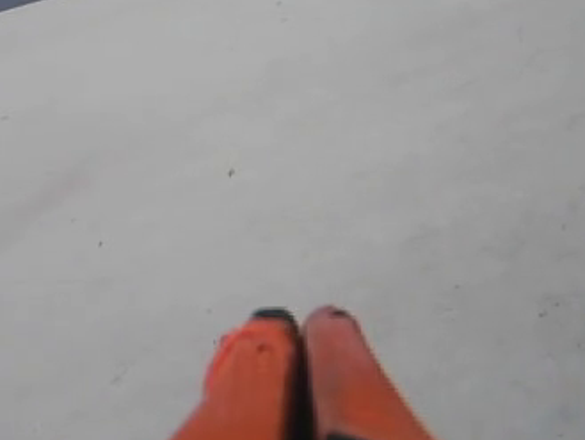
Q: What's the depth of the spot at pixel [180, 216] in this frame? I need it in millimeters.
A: 501
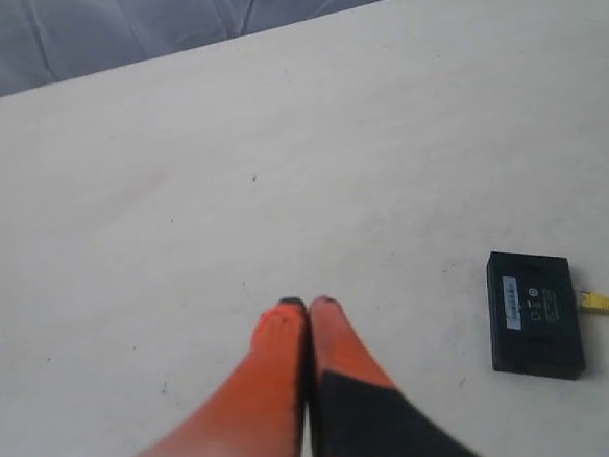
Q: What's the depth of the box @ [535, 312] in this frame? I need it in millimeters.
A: 356
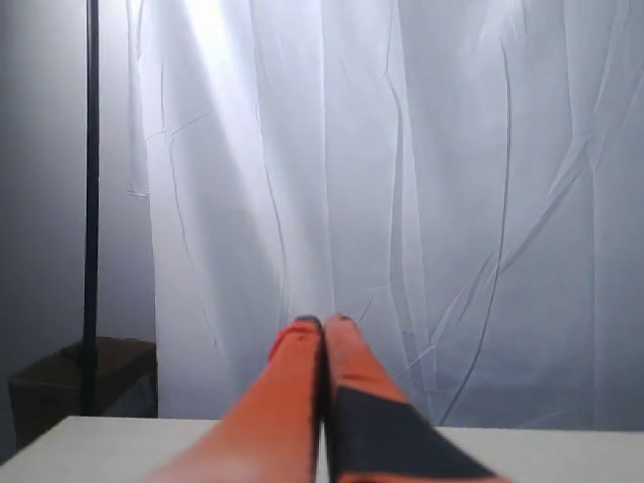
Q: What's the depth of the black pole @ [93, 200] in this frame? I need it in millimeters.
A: 799
